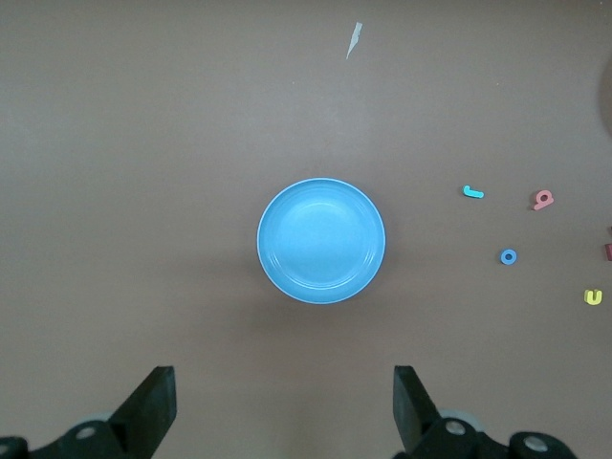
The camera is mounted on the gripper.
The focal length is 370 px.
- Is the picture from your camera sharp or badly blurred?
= Fairly sharp, not badly blurred.
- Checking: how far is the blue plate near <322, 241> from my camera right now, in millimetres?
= 589
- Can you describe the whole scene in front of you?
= A blue plate sits near the middle of a plain grey-brown surface, with several small colourful letter-like pieces scattered to the right. A thin pale sliver lies near the top, and two dark gripper fingers reach in from the bottom corners.
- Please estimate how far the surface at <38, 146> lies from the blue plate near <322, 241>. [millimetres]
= 471
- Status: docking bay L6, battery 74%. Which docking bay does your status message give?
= L6
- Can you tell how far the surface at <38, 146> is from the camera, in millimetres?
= 577
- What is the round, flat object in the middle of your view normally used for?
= Serving or holding food.
